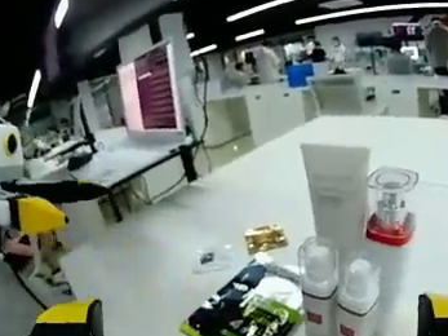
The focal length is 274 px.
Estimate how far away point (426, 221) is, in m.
0.38
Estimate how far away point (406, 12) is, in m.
4.07
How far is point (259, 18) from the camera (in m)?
4.96
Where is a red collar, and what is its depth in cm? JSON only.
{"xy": [389, 238], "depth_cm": 18.9}
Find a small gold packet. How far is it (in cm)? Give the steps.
Pixel: (265, 238)
Edge pixels: (246, 242), (285, 233)
Apparent span = sqrt((285 - 246)^2 + (242 - 233)^2) = 40 px
Physical span ≈ 6.6 cm
Distance = focal length * physical span / apparent span = 274 * 6.6 / 40 = 45.2 cm
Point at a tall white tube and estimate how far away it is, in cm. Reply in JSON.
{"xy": [337, 199], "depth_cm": 22.3}
